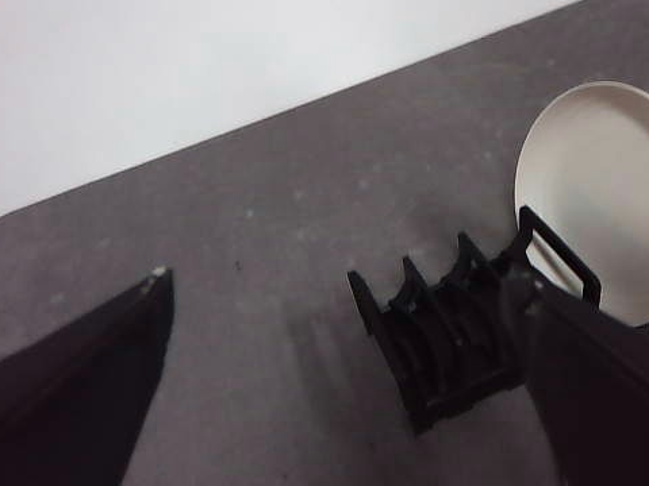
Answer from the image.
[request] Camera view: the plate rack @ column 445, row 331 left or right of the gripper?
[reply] right
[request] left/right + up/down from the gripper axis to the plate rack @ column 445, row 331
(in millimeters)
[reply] right 91 mm; down 251 mm
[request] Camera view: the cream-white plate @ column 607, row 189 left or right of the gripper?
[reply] right
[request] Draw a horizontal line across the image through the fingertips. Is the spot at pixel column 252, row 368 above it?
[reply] no
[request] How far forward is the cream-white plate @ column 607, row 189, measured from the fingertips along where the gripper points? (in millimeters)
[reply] about 359 mm
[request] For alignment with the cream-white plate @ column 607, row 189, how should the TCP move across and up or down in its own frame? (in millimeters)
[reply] right 223 mm; down 129 mm
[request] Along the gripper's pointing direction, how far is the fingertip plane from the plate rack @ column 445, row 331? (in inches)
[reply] about 13.1 in
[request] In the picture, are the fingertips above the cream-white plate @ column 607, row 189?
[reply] no
